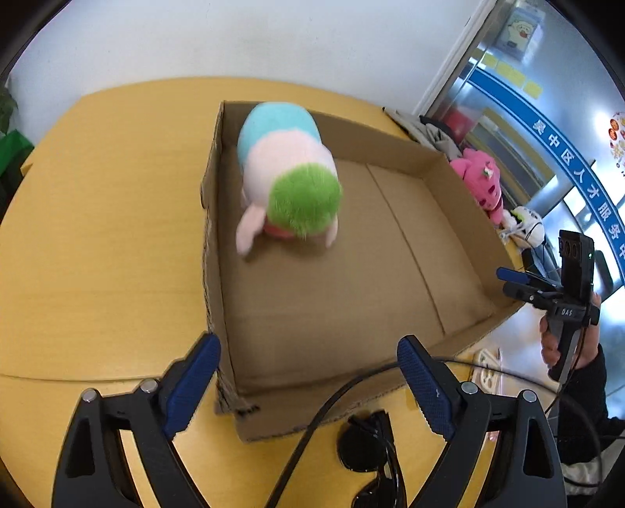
Between the surface at [250, 224] and the surface at [476, 175], the one closer to the camera is the surface at [250, 224].
Looking through the camera, the surface at [485, 150] is about 70 centimetres away.
The distance from the camera to the surface at [387, 142] comes out to 36 centimetres.
The direct distance between the surface at [250, 224] and the surface at [290, 63] works out to 75 centimetres.
The depth gap between the surface at [408, 152] and the farther surface at [290, 63] is 19 centimetres.
